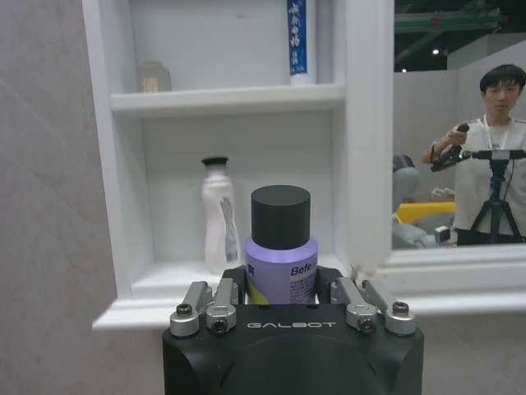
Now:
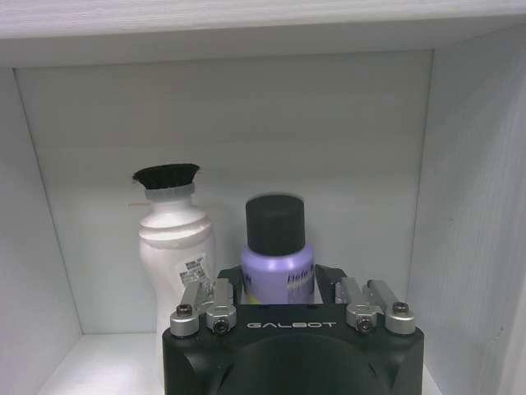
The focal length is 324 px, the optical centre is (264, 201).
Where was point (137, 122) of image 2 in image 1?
[196, 142]
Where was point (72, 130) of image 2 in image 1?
[164, 146]
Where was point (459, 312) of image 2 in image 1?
[343, 220]
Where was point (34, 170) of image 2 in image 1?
[145, 165]
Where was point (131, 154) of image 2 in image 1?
[191, 158]
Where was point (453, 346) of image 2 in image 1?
[343, 239]
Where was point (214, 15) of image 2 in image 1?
[238, 100]
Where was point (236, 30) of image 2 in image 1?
[245, 104]
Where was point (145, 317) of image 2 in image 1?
[191, 249]
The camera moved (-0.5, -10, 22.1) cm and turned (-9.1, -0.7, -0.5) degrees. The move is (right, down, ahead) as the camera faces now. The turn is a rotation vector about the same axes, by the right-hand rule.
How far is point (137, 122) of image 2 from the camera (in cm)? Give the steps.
In image 1: (196, 142)
Lens distortion: small
With the camera's turn undone = (196, 142) rotated by (9.1, 0.7, 0.5) degrees = (198, 86)
Shift in x = 198 − 137 = 61 px
Pixels from centre = 198 − 264 = -66 px
Depth = (focal length × move right − pixels from centre × move ahead) ÷ shift = (324 × (-0.5) − (-66) × 22.1) ÷ 61 = (-162 − (-1458.6)) ÷ 61 = 1296.6 ÷ 61 = 21.3 cm
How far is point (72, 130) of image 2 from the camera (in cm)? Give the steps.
In image 1: (164, 146)
Lens distortion: small
With the camera's turn undone = (164, 146) rotated by (9.1, 0.7, 0.5) degrees = (165, 91)
Shift in x = 165 − 72 = 93 px
Pixels from centre = 165 − 264 = -99 px
Depth = (focal length × move right − pixels from centre × move ahead) ÷ shift = (324 × (-0.5) − (-99) × 22.1) ÷ 93 = (-162 − (-2187.9)) ÷ 93 = 2025.9 ÷ 93 = 21.8 cm
